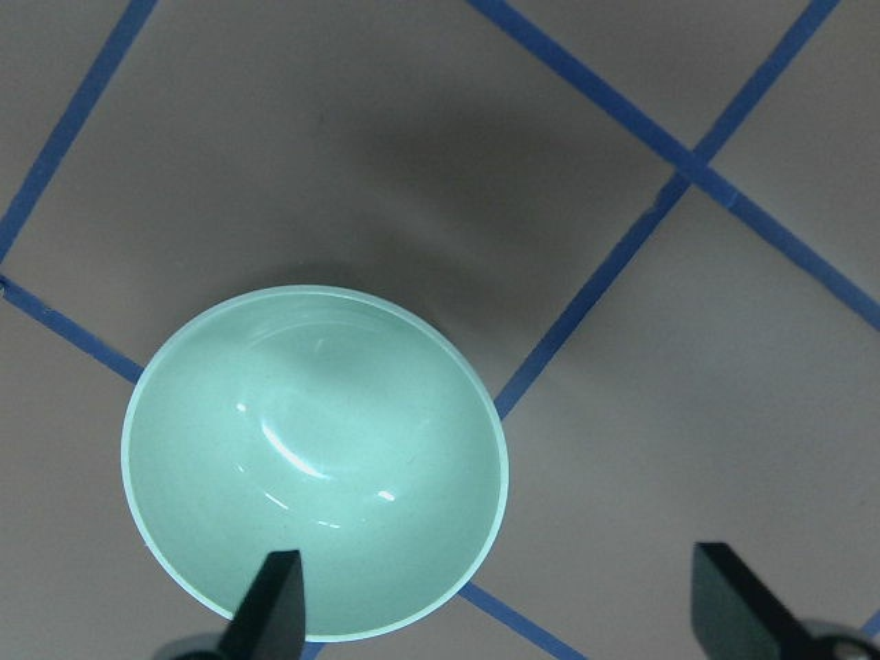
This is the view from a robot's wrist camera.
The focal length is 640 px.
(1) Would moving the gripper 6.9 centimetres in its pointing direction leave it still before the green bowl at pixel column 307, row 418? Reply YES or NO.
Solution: YES.
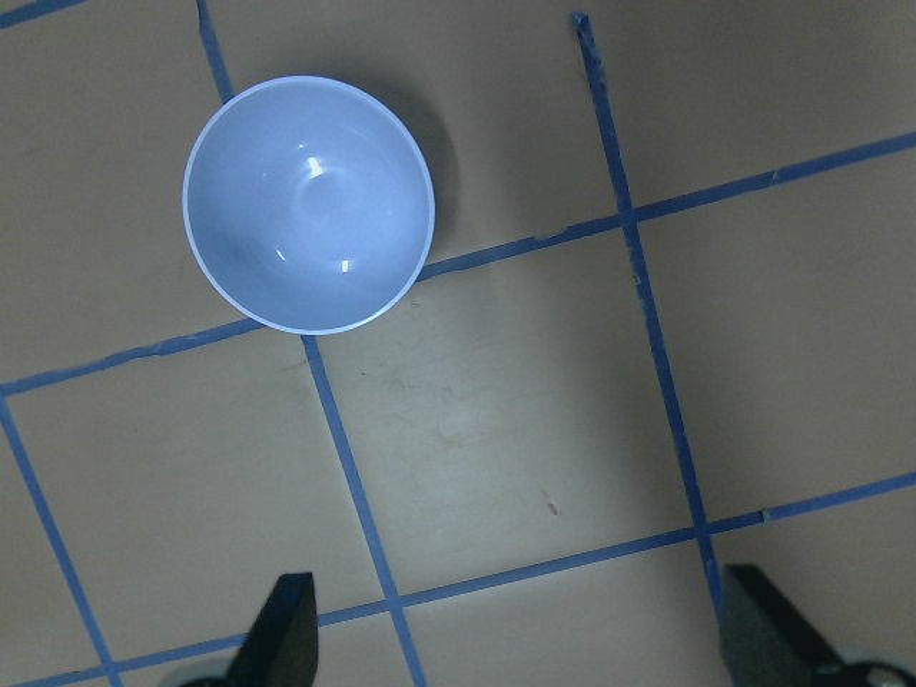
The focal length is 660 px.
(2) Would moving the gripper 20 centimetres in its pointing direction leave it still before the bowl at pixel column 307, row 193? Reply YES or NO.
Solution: YES.
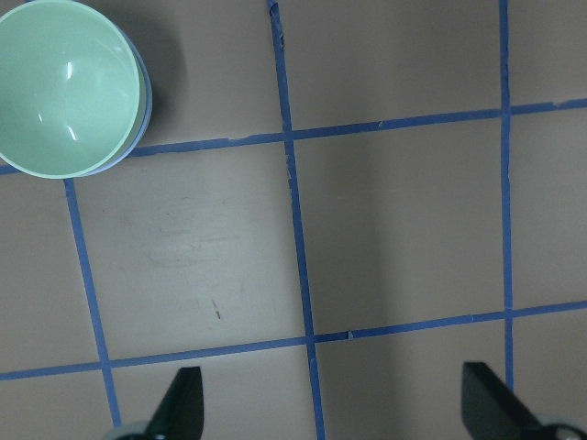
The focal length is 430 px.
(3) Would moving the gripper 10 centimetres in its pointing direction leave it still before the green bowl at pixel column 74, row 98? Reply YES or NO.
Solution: YES.
